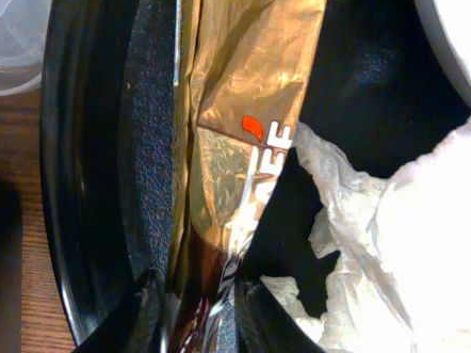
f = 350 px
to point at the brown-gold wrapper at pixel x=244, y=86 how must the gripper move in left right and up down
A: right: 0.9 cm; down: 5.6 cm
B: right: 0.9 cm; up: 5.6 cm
B
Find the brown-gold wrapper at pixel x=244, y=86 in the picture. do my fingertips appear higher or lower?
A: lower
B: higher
A
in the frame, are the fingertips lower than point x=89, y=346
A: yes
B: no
B
